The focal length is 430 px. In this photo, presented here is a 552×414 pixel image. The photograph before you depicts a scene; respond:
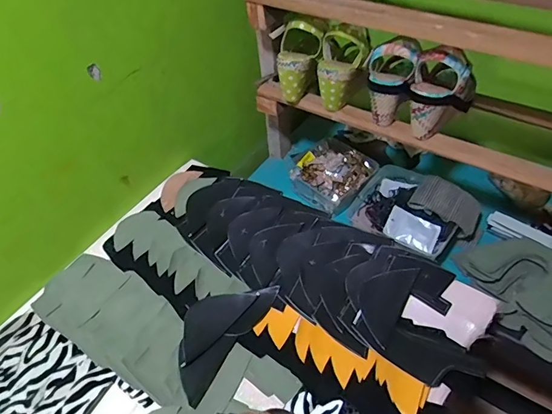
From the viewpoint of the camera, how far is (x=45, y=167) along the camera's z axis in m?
0.64

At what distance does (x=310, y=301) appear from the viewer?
0.66 m

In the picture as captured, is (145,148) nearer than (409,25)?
No

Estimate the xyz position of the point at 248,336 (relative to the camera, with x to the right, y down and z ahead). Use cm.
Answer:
(-4.0, 18.9, 63.6)

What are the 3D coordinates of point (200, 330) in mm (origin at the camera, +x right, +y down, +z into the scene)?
(-110, 179, 630)

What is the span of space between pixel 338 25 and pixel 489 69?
14.38 inches

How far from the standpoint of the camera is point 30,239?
676 mm

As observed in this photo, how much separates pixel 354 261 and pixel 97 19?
535 millimetres

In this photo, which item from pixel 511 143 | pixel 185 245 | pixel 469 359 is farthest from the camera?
pixel 511 143

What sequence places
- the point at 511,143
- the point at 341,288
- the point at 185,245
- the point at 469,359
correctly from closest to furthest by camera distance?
the point at 469,359, the point at 341,288, the point at 185,245, the point at 511,143

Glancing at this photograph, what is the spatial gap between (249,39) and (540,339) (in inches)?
31.30

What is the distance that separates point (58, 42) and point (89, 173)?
0.690 ft

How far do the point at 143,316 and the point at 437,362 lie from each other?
427 mm

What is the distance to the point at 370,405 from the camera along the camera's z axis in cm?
56.7

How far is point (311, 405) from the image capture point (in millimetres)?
574

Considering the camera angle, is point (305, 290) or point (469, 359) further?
point (305, 290)

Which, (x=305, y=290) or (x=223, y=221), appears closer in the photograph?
(x=305, y=290)

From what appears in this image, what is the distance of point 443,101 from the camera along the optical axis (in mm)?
683

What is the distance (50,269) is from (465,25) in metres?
0.74

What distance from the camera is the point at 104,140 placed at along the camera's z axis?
28.10 inches

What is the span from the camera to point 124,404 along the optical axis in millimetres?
588

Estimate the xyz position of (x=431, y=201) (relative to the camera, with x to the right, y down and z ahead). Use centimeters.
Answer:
(30.5, -1.0, 84.9)

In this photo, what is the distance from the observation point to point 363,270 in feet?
2.24
